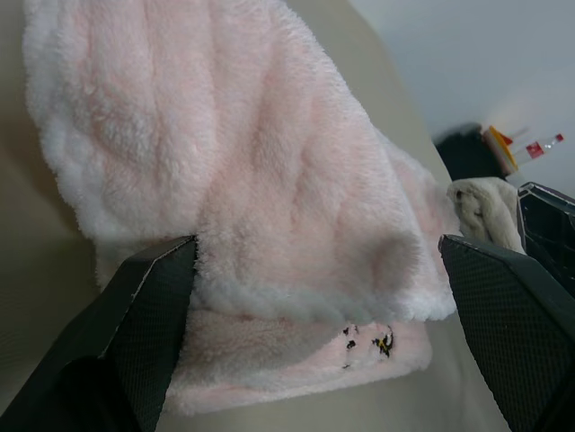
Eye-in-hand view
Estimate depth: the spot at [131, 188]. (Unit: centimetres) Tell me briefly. Its depth is about 9.0 cm.
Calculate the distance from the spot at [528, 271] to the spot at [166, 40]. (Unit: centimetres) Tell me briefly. It comes to 9.7 cm.
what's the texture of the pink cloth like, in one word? fluffy
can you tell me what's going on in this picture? a fluffy pale pink cloth is folded over on a beige surface, with two dark gripper fingers reaching in from the bottom corners. in the blurry background there's a light fuzzy item, a clear bottle with a red label and some dark objects near a pale wall.
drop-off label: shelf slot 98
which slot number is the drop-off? slot 98
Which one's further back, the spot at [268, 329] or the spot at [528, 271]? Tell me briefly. The spot at [268, 329].
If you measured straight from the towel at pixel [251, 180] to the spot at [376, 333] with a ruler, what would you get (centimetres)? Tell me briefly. They're about 11.1 cm apart.
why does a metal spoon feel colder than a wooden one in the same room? metal conducts heat away from your hand faster than wood does.
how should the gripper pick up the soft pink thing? pinch a folded edge gently and lift slowly so it doesn't slip or bunch up.
